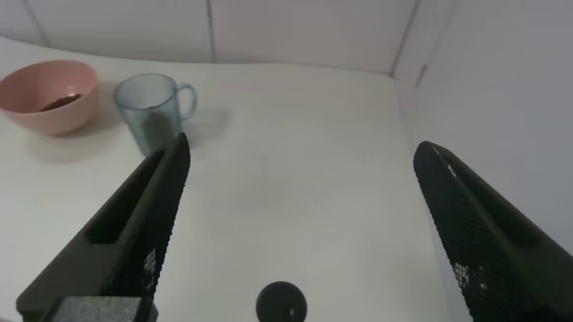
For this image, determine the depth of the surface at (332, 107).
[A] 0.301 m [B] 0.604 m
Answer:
B
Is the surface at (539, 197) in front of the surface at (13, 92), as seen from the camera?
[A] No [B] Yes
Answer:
B
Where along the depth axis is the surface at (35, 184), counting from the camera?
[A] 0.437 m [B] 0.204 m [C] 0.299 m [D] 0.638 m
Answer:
A
